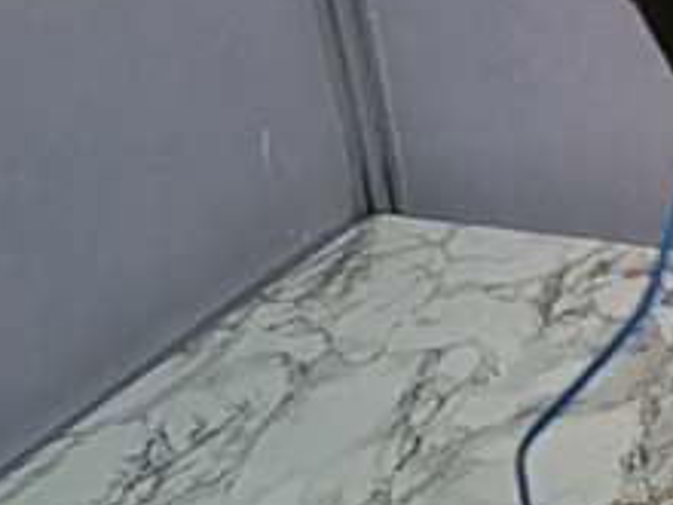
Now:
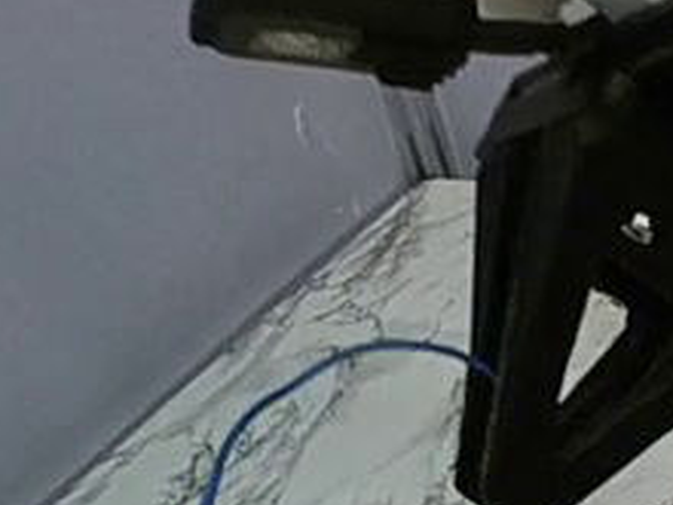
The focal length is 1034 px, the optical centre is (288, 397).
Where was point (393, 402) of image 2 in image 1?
[342, 407]
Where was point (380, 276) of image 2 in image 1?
[331, 296]
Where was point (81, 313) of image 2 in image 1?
[49, 297]
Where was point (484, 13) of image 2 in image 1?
moved
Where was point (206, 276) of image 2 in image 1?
[166, 279]
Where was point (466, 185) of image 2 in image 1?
[415, 222]
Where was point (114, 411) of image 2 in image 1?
[68, 395]
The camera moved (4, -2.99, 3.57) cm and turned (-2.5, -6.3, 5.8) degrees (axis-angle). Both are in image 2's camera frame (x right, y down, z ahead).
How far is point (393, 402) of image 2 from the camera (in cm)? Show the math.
In image 1: (342, 407)
Lens distortion: small
With the camera's turn undone = (342, 407) rotated by (2.5, 6.3, -5.8) degrees = (455, 350)
Shift in x = 455 - 393 = 62 px
Pixels from centre = 455 - 288 = 167 px
Depth = (focal length * move right - pixels from centre * move ahead) / shift = (1034 * 4 - 167 * 3.57) / 62 = (4136 - 596.19) / 62 = 3539.81 / 62 = 57.1 cm
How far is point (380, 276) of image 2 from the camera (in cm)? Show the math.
In image 1: (331, 296)
Lens distortion: small
With the camera's turn undone = (331, 296) rotated by (2.5, 6.3, -5.8) degrees = (433, 239)
Shift in x = 433 - 380 = 53 px
Pixels from centre = 433 - 288 = 145 px
Depth = (focal length * move right - pixels from centre * move ahead) / shift = (1034 * 4 - 145 * 3.57) / 53 = (4136 - 517.65) / 53 = 3618.35 / 53 = 68.3 cm
